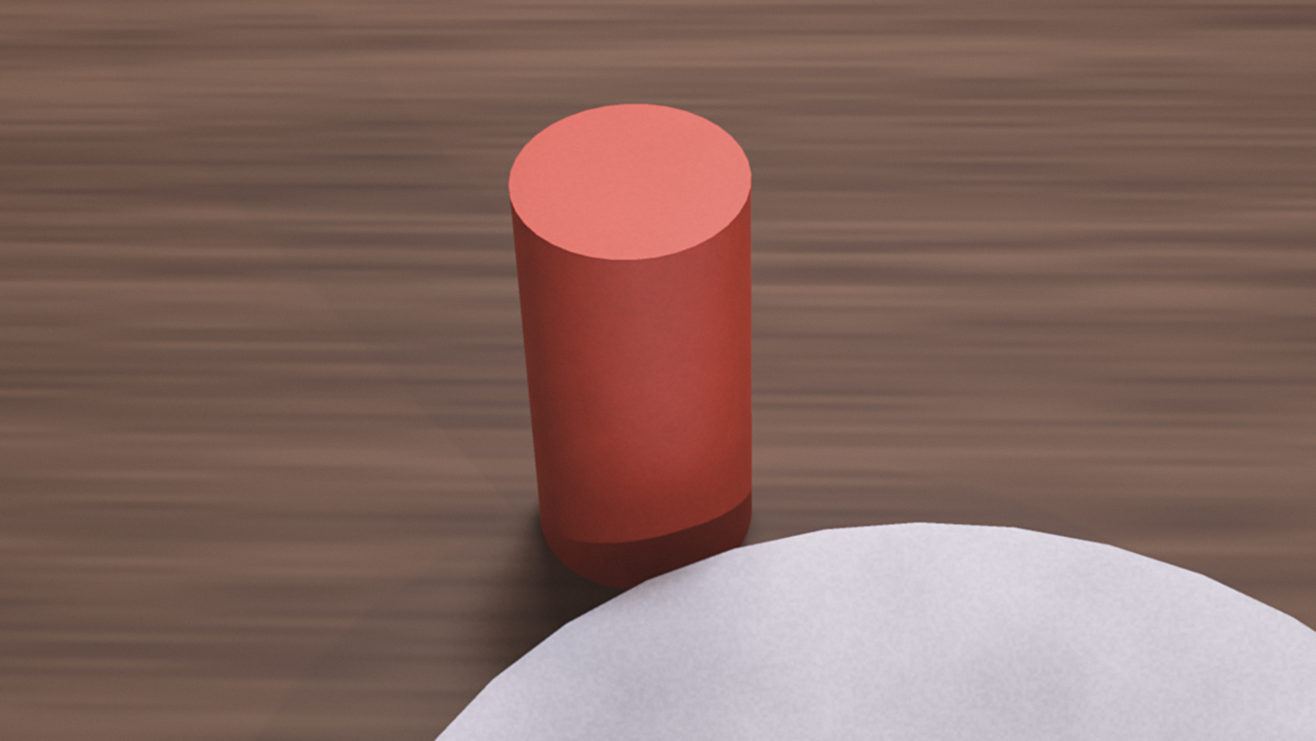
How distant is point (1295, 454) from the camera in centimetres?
36.9

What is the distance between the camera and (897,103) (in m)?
0.434

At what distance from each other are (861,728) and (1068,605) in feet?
0.109

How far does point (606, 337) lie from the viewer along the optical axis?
318 millimetres

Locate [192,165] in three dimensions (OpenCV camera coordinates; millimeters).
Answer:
(-83, -36, 427)

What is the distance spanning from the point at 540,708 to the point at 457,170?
5.29 inches

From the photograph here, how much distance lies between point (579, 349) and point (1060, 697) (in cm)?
8.0

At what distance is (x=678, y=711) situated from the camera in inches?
12.67

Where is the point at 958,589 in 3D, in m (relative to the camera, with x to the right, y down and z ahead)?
(0.041, 0.030, 0.332)

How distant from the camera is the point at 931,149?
1.392 ft

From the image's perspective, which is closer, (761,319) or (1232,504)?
(1232,504)

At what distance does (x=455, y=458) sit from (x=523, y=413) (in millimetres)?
14

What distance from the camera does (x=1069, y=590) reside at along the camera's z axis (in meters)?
0.330

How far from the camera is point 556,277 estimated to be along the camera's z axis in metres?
0.314

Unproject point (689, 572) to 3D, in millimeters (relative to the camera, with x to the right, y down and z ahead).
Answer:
(4, 28, 332)

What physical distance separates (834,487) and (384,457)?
7.0 centimetres

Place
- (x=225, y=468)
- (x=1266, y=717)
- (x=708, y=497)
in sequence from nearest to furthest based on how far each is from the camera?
1. (x=1266, y=717)
2. (x=708, y=497)
3. (x=225, y=468)

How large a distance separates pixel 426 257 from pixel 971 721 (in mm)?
134

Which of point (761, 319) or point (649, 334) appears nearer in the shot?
point (649, 334)

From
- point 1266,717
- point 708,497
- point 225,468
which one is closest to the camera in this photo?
point 1266,717

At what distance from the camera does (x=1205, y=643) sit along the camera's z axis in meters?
0.323

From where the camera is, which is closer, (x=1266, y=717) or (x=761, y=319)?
(x=1266, y=717)

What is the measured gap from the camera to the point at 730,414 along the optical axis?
0.337 metres
